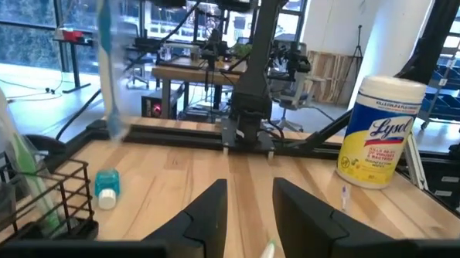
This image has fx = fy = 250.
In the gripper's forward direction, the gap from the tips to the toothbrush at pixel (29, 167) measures 0.128 m.
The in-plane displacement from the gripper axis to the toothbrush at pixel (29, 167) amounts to 0.212 m to the left and 0.054 m down.
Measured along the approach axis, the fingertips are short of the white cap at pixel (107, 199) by 0.211 m.
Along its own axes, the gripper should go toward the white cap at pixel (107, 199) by 0.188 m to the left and 0.146 m down.
